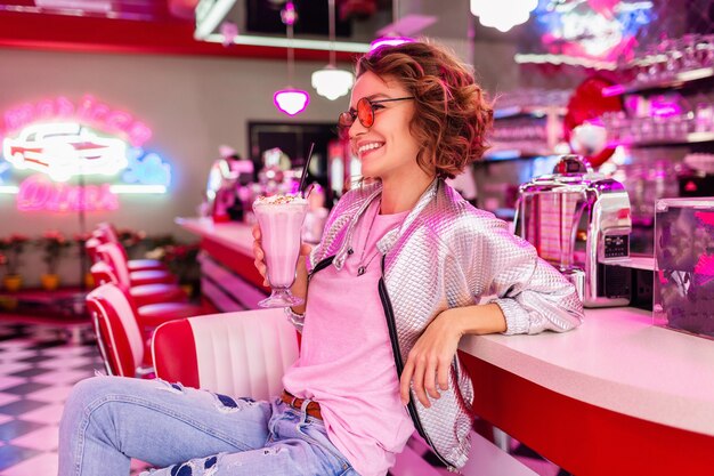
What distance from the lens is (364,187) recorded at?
1.79 meters

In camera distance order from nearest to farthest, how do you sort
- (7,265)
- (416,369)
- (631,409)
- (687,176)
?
(631,409), (416,369), (687,176), (7,265)

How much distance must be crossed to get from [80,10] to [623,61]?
5.79 meters

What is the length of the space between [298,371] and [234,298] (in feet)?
12.0

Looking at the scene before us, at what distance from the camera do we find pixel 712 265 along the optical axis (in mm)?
1369

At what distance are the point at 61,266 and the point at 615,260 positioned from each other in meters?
8.40

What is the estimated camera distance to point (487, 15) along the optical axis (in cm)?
385

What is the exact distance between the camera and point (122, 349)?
7.08 feet

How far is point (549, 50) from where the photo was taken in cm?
776

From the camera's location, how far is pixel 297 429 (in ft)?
4.67

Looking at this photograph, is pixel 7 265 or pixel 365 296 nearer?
pixel 365 296

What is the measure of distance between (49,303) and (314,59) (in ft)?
15.6

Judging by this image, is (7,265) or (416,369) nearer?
(416,369)

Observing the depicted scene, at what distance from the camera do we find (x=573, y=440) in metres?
1.43

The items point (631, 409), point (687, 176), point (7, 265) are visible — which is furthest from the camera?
point (7, 265)

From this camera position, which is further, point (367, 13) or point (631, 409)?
point (367, 13)

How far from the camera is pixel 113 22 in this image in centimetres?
818

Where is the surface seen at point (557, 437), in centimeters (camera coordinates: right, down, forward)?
(43, 43, 147)

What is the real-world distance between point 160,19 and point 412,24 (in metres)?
4.03

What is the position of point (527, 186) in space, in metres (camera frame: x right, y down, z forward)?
(0.47, -0.14, 1.91)

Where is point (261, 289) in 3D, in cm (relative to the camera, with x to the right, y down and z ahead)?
(-59, 32, 421)

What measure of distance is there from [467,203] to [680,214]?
450 millimetres

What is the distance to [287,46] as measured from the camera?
29.8ft
